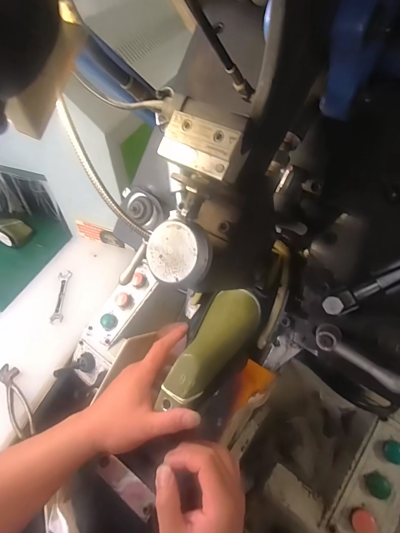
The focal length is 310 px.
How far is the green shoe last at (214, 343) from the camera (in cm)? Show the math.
Edge pixels: (238, 289), (164, 411)
Actual span across the line of sight ~ 17.2 cm
Span in pixels = sqrt((238 - 164)**2 + (411 - 289)**2) = 143 px
Depth = focal length * actual span / span in pixels = 310 * 17.2 / 143 = 37.3 cm
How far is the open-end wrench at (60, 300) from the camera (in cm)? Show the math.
Edge pixels: (66, 271), (55, 322)
Actual span across the line of sight ~ 14.4 cm
Span in pixels = sqrt((66 - 55)**2 + (322 - 271)**2) = 52 px
Depth = focal length * actual span / span in pixels = 310 * 14.4 / 52 = 85.8 cm
